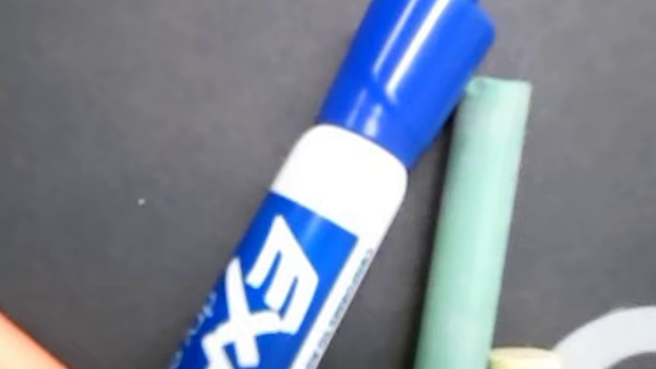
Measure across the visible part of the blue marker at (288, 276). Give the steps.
Actual size ≈ 1.6 cm
Edge pixels: (236, 247), (346, 309)
Size in pixels = √((346 − 236)² + (309 − 247)²) = 126 px
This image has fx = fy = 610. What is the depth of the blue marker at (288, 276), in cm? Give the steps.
Distance from the camera = focal length × actual size / size in pixels = 610 × 1.6 / 126 = 7.7 cm
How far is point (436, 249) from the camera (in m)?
0.087
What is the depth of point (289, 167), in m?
0.081
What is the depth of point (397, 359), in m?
0.093
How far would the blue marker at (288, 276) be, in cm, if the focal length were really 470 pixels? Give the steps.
Distance from the camera = focal length × actual size / size in pixels = 470 × 1.6 / 126 = 6.0 cm
